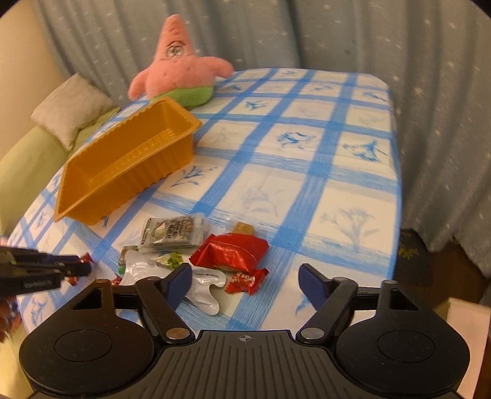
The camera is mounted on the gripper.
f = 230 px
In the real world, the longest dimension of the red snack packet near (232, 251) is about 6.0cm.
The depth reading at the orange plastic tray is 42.9cm.
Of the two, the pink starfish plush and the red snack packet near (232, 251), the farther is the pink starfish plush.
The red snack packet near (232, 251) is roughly 3.4cm across.
